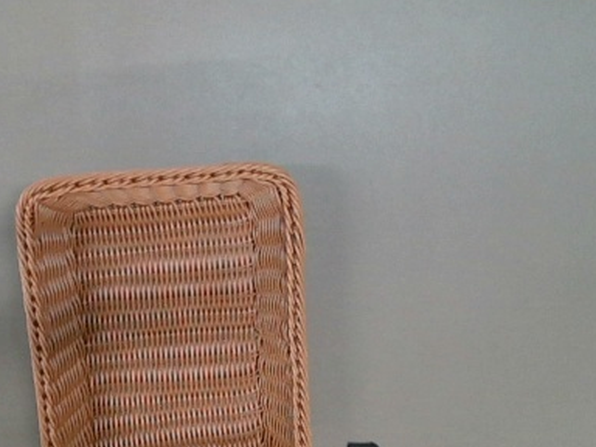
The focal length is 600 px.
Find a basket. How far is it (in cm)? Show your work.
Pixel: (163, 273)
Edges: (33, 361), (305, 342)
Size in pixels = sqrt((305 - 33)^2 + (361 - 342)^2) = 273 px
True size: about 24.1 cm
Depth = focal length * true size / size in pixels = 600 * 24.1 / 273 = 53.0 cm
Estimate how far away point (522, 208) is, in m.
0.574
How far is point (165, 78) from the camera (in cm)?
55.3
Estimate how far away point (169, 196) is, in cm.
55.4
